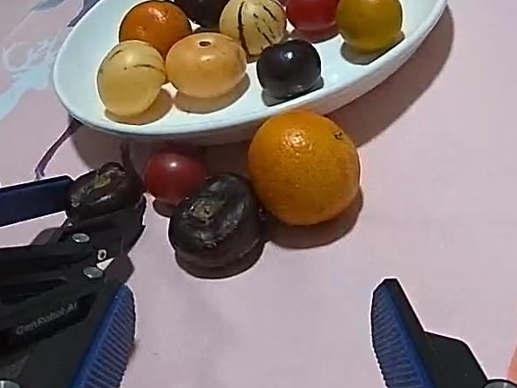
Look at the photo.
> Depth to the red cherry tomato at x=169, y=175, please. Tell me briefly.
About 25 cm from the camera.
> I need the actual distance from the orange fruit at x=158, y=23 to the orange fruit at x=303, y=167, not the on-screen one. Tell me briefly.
Somewhere around 16 cm.
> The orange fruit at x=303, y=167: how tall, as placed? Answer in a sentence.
Its top is 4 cm up.
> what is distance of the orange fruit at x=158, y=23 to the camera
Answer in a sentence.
The camera is 31 cm from the orange fruit at x=158, y=23.
